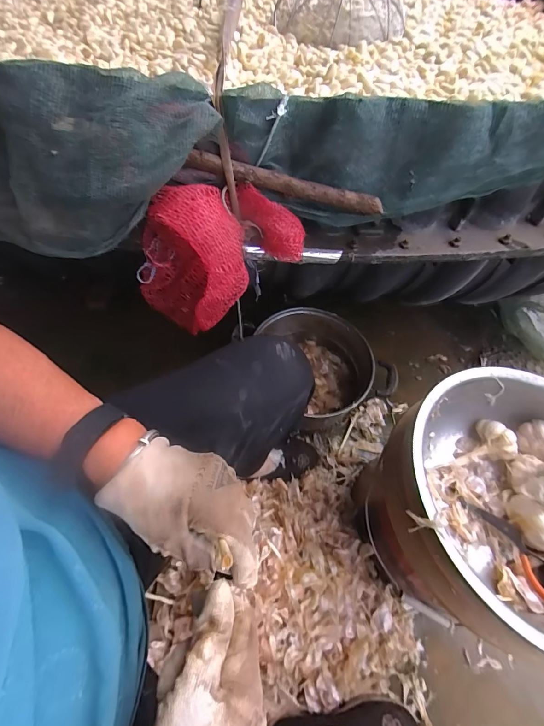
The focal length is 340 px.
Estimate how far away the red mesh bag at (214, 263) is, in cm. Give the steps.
Edges: (142, 250), (303, 250)
Physical size ≈ 22.5 cm
Apparent size = 303 − 142 = 161 px
Distance from the camera = focal length × physical size ÷ apparent size = 340 × 22.5 ÷ 161 = 47.5 cm
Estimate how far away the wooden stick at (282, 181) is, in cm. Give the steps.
Edges: (186, 159), (382, 210)
Physical size ≈ 27.4 cm
Apparent size = √((382 − 186)² + (210 − 159)²) = 203 px
Distance from the camera = focal length × physical size ÷ apparent size = 340 × 27.4 ÷ 203 = 45.9 cm
